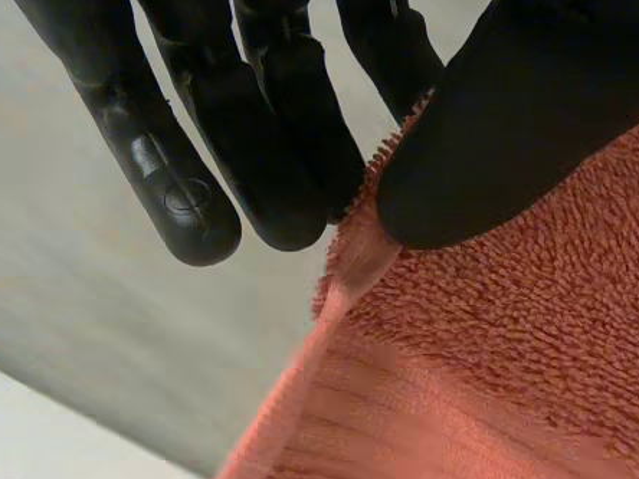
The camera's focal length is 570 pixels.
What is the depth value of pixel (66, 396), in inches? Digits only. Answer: 22
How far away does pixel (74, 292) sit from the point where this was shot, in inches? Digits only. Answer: 22
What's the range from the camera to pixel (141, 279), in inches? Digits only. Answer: 22
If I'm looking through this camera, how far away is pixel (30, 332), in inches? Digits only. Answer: 22
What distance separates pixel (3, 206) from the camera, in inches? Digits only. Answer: 22
